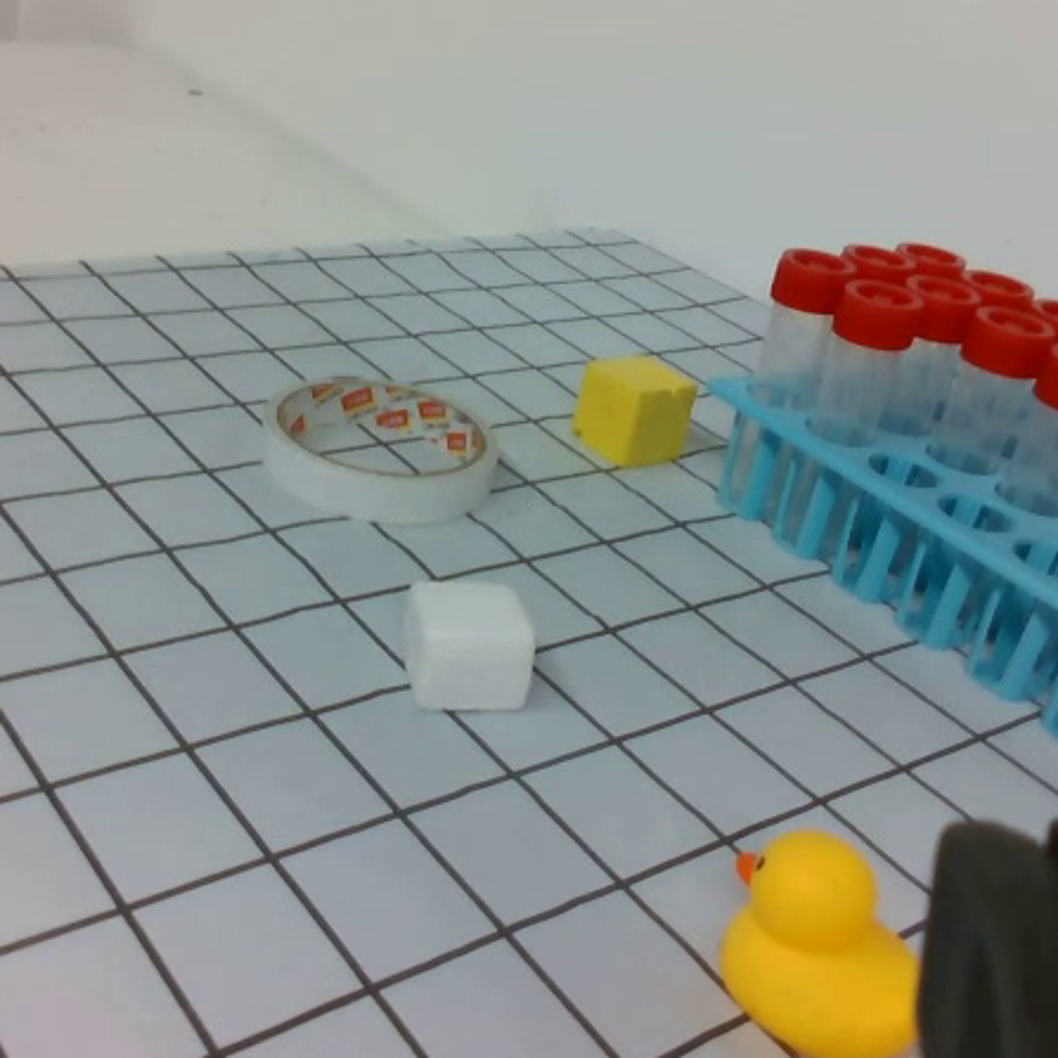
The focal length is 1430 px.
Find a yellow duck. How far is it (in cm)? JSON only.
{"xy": [822, 950], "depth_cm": 32.4}
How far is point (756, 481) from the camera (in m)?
0.566
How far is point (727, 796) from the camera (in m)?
0.410
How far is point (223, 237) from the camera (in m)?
0.883
